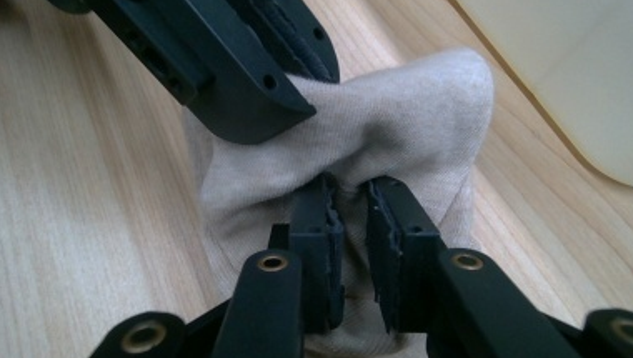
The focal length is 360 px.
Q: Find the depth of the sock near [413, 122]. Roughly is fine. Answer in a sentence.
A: By my estimate, the sock near [413, 122] is 8 cm from the camera.
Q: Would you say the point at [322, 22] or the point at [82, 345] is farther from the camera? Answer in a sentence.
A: Checking the point at [322, 22] against the point at [82, 345], the farther from the camera turns out to be the point at [322, 22].
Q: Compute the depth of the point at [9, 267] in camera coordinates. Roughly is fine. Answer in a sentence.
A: In this image, the depth of the point at [9, 267] is roughly 10 cm.
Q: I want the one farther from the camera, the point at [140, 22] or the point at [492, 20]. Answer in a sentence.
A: Checking the point at [140, 22] against the point at [492, 20], the farther from the camera turns out to be the point at [492, 20].
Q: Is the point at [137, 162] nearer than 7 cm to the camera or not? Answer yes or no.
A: no
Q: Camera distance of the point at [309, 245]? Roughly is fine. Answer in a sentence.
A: The range from the camera to the point at [309, 245] is 6 cm.
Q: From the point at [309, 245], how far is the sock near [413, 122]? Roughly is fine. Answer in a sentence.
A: In the real scene, the point at [309, 245] and the sock near [413, 122] are separated by 4 cm, point to point.
